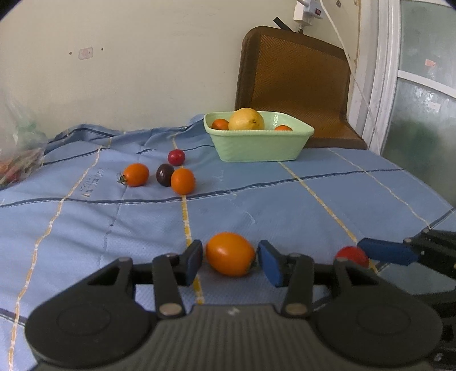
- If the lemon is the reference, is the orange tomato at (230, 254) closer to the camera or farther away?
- closer
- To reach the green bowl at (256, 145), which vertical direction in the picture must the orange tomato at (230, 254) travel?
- up
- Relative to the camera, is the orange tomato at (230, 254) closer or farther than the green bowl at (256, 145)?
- closer
